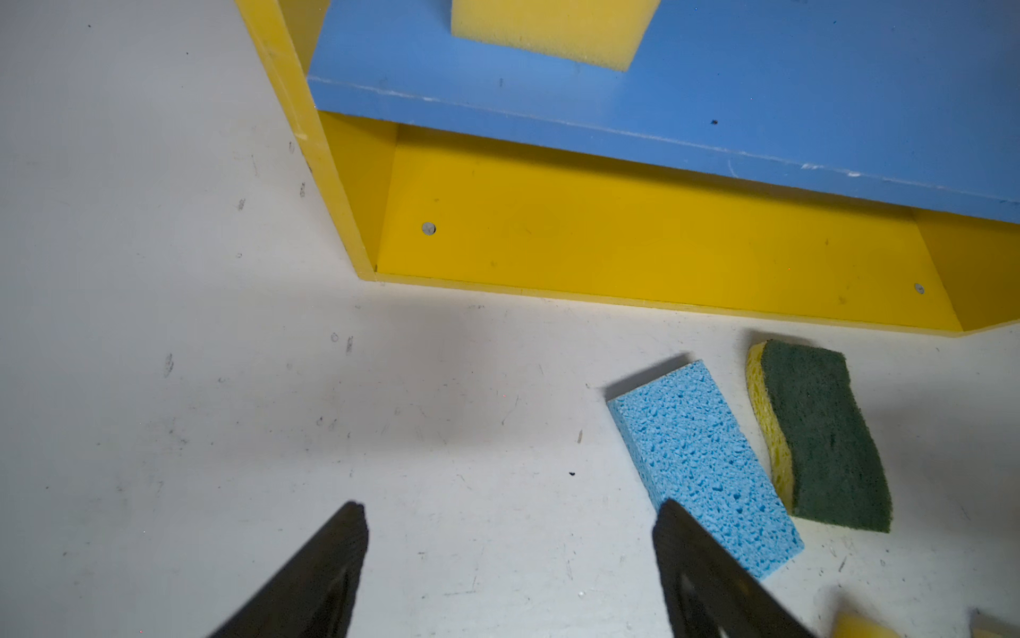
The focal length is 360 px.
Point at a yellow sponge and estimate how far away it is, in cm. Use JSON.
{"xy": [593, 32], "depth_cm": 13.1}
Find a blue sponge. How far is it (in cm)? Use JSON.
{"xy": [692, 455], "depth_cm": 22.8}
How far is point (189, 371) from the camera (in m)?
0.209
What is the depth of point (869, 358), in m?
0.297
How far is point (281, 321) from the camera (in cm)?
22.7
